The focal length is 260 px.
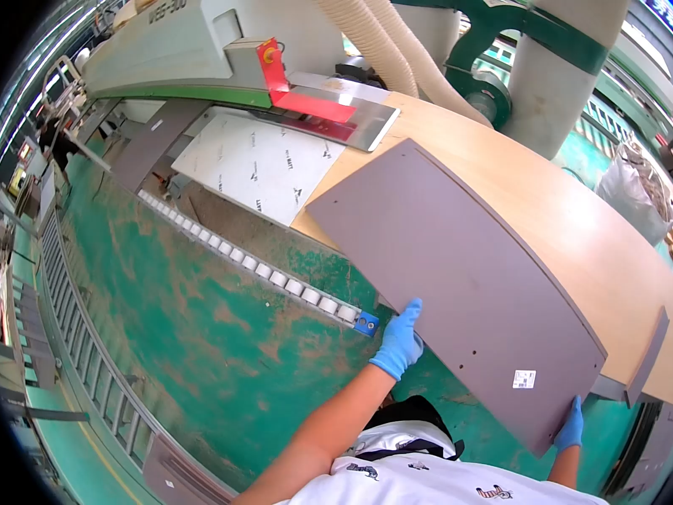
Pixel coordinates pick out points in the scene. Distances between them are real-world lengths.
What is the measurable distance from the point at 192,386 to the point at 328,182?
1.59m

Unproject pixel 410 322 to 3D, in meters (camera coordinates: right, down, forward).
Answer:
(0.132, 0.128, 0.442)

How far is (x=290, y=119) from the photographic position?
0.74 metres

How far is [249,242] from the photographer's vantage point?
165.7cm

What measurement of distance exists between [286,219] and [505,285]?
0.52m

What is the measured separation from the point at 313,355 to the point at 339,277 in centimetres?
47.3

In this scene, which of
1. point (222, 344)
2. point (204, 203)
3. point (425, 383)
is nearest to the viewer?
point (425, 383)

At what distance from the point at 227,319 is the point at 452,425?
4.939 ft

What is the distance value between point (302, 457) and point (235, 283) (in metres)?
1.42

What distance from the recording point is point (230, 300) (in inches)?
60.71

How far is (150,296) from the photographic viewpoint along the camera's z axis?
1728mm

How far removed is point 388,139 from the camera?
2.191 feet

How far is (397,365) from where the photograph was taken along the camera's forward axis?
16.00 inches

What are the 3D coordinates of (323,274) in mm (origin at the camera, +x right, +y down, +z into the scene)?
(-74, 129, 1497)

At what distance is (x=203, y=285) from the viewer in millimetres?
1595

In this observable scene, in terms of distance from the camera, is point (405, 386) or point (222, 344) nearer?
point (405, 386)

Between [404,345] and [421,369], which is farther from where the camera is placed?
[421,369]

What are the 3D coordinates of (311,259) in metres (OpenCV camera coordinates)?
(-0.153, 0.039, 1.550)

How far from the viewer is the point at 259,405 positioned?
1.31 m

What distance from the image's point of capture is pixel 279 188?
63.9 centimetres

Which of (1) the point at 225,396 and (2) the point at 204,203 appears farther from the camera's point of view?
(2) the point at 204,203

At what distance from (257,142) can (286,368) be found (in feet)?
3.90

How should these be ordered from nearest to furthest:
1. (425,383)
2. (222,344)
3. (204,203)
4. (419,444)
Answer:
1. (419,444)
2. (425,383)
3. (222,344)
4. (204,203)
